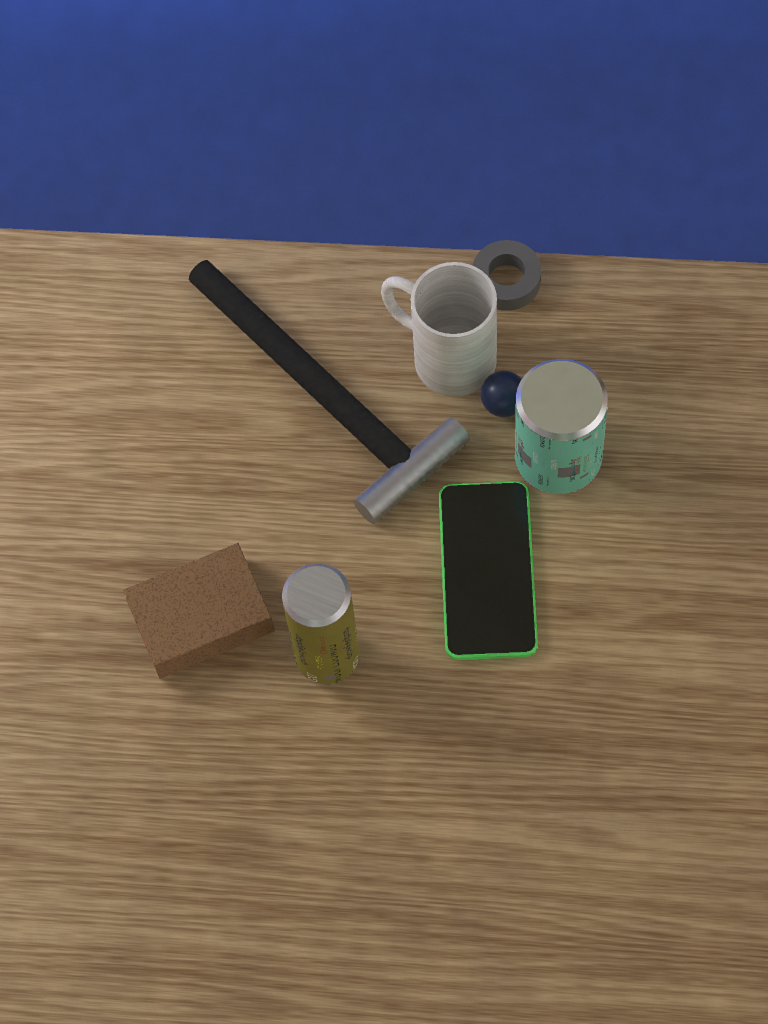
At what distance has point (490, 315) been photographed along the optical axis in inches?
75.15

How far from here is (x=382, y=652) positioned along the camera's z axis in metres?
1.903

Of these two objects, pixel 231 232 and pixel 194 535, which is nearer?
pixel 194 535

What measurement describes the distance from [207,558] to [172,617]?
5.8 centimetres

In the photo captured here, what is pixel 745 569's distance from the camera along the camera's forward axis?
1.920 m

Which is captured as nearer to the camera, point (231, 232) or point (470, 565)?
point (470, 565)

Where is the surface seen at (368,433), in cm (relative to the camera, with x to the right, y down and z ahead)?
(-1.3, -6.6, 196.0)

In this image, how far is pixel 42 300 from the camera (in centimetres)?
205.5

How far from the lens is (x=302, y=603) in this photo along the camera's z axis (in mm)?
1779

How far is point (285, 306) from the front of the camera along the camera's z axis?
2042 millimetres

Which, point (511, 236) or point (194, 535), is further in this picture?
point (511, 236)

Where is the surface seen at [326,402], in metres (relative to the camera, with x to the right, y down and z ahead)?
(-0.049, -0.093, 1.978)

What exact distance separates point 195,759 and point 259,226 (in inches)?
34.22

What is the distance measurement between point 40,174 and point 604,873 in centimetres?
109.1

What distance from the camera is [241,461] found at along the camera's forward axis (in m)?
1.981

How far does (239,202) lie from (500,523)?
0.731 metres

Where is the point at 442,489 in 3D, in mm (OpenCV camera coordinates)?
(49, -19, 1953)

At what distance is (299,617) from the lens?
1775 millimetres

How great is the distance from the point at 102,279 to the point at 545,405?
0.443 meters

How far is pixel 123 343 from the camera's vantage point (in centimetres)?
203.4

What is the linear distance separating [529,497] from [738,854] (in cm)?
34.8
